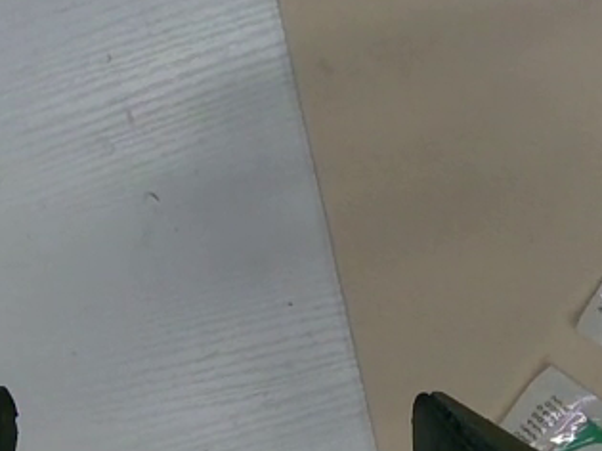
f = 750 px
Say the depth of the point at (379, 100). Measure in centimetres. 29.4 centimetres or so.
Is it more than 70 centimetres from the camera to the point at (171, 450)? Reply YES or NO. NO
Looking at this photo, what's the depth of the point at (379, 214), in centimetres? About 30.1 centimetres.
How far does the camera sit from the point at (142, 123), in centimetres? 29.1 centimetres, roughly.
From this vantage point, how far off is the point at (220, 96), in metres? Looks like 0.291 metres.
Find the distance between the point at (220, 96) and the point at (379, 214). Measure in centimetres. About 7.6 centimetres, straight-line.
